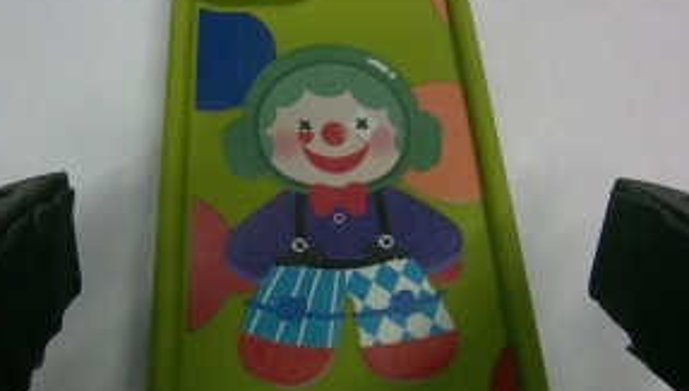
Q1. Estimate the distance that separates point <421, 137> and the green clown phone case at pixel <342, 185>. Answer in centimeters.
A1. Best guess: 2.2 cm.

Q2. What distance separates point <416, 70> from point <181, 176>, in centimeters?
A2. Close to 6.1 cm.

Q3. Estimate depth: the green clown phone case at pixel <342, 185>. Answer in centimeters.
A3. It's roughly 11.4 cm from the lens.

